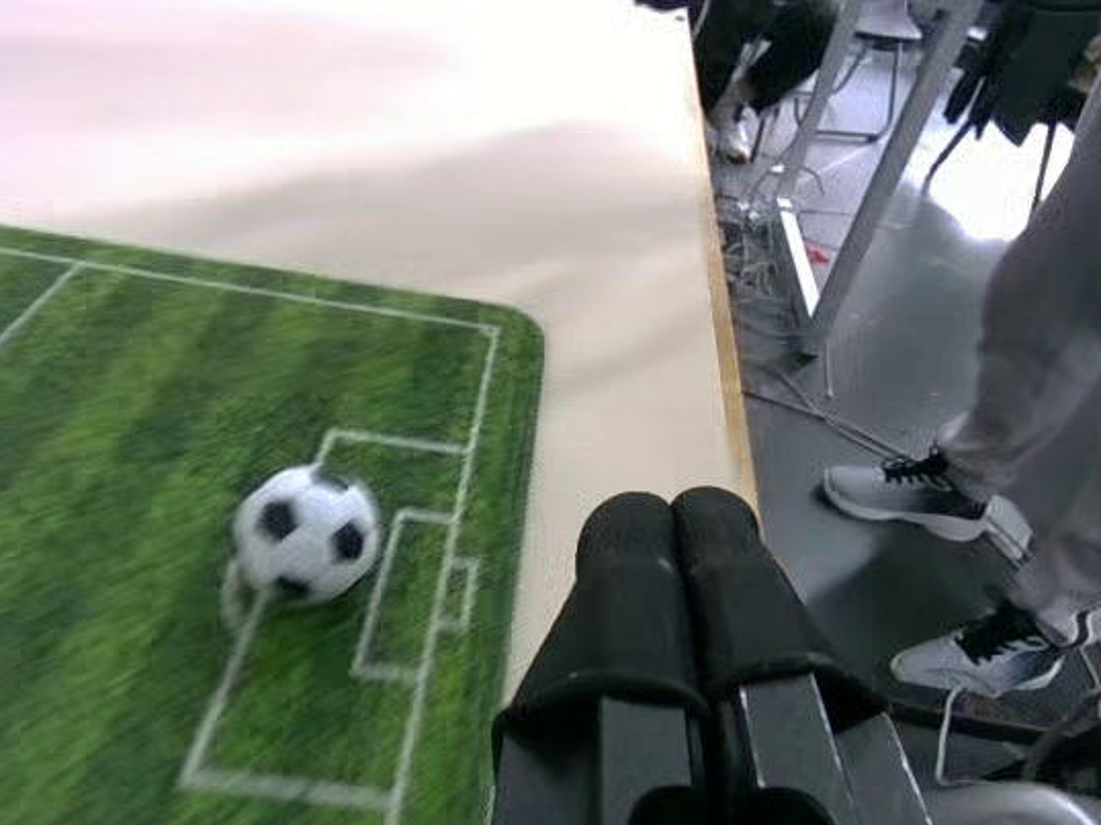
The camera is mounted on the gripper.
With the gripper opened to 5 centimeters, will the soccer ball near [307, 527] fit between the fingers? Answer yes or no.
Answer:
yes
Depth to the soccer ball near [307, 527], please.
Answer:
13.6 centimeters
